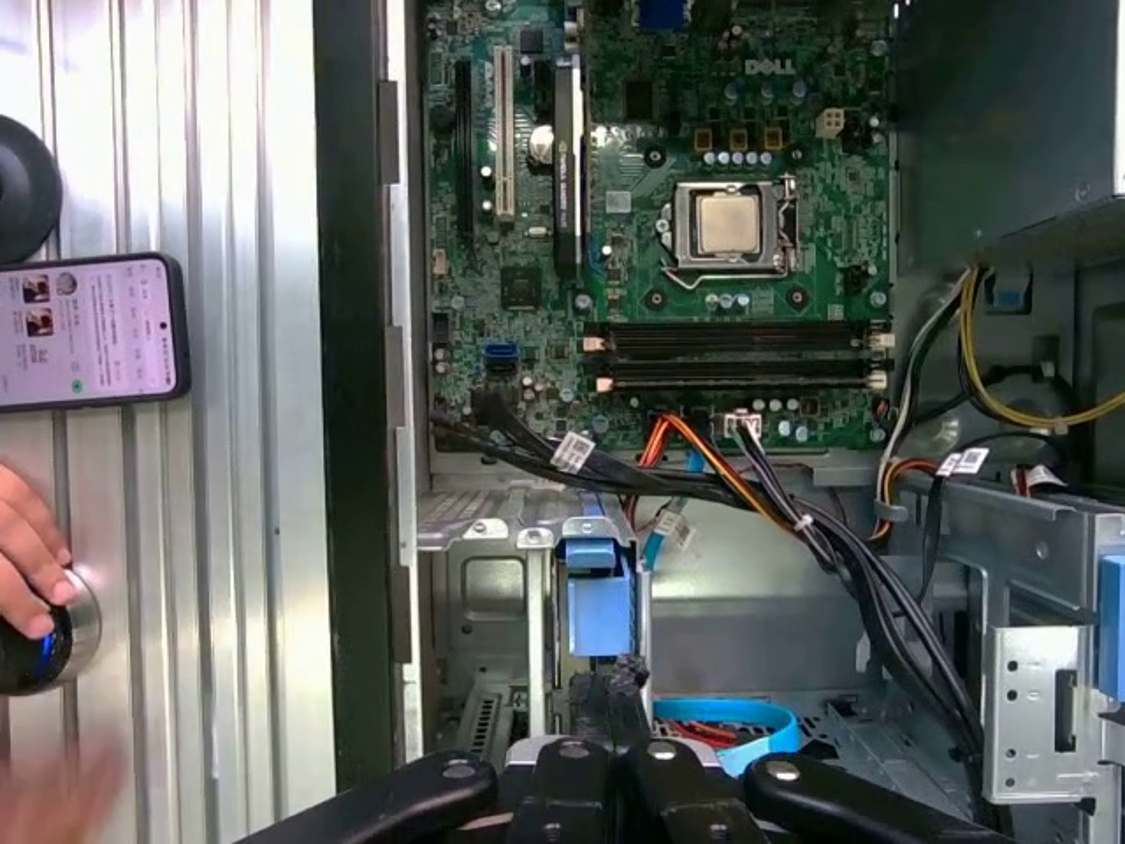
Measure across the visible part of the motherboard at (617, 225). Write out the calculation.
Physical span ≈ 24.3 cm
Edges: (429, 225), (888, 225)
Span in pixels = 888 − 429 = 459 px
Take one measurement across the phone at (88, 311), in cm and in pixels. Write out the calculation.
Physical span ≈ 7.8 cm
Edges: (85, 259), (96, 405)
Span in pixels = √((96 − 85)² + (405 − 259)²) = 146 px
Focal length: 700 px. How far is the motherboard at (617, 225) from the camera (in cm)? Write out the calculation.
Distance = focal length × physical span / span in pixels = 700 × 24.3 / 459 = 37.1 cm
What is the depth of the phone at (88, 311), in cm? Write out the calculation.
Distance = focal length × physical span / span in pixels = 700 × 7.8 / 146 = 37.4 cm
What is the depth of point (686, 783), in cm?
10.2
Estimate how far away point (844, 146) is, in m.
0.36
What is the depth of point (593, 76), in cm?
36.3
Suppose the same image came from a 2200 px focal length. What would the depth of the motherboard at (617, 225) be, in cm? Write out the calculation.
Distance = focal length × physical span / span in pixels = 2200 × 24.3 / 459 = 116.5 cm
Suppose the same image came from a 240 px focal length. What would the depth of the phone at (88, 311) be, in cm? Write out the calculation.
Distance = focal length × physical span / span in pixels = 240 × 7.8 / 146 = 12.8 cm
